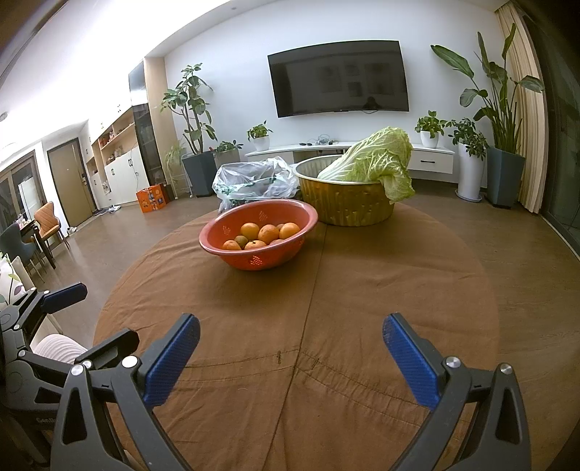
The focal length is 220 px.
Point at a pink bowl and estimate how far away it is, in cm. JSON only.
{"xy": [268, 211], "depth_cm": 43.3}
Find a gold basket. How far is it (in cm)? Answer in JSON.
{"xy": [341, 203], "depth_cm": 39.1}
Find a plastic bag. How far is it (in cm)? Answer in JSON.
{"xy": [268, 179], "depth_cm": 44.0}
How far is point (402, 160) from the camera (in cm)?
32.5
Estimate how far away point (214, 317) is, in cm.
26.3
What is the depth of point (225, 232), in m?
0.401
